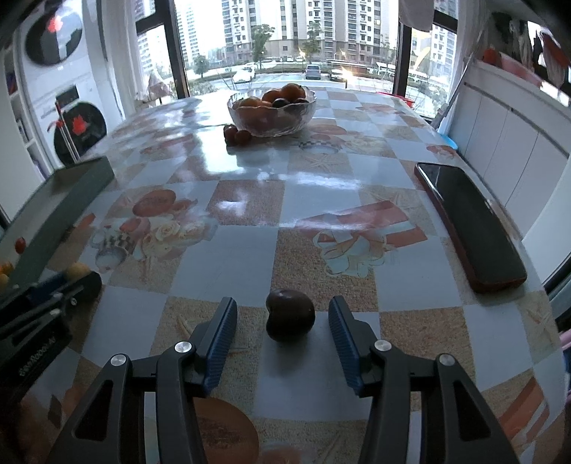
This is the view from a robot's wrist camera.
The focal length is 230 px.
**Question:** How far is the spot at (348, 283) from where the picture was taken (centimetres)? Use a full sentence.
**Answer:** The image puts the spot at (348, 283) at a depth of 13.7 cm.

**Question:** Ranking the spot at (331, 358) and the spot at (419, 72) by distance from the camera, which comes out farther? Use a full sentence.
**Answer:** When the spot at (331, 358) and the spot at (419, 72) are compared by camera distance, the farther is the spot at (419, 72).

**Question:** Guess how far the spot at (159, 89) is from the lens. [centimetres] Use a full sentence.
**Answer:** The z-distance from the camera to the spot at (159, 89) is 123.4 cm.

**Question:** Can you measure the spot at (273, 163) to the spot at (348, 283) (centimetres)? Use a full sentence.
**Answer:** Between the spot at (273, 163) and the spot at (348, 283), the distance is 15.5 cm.

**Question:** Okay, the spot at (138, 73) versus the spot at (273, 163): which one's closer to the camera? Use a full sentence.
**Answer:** Between the spot at (138, 73) and the spot at (273, 163), the one that comes first in depth is the spot at (273, 163).

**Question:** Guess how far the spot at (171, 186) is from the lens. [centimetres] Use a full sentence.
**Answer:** The image puts the spot at (171, 186) at a depth of 22.2 cm.

